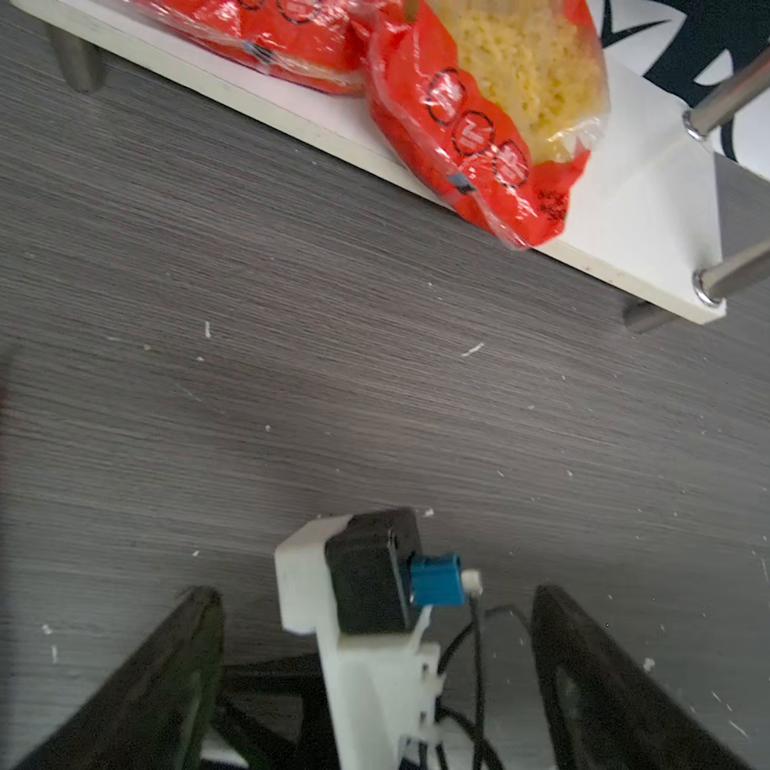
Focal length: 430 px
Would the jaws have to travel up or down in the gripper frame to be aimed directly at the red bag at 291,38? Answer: up
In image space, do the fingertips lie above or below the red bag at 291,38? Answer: below
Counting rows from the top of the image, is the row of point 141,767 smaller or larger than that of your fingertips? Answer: larger
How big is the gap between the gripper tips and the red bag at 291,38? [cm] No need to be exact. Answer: roughly 24 cm
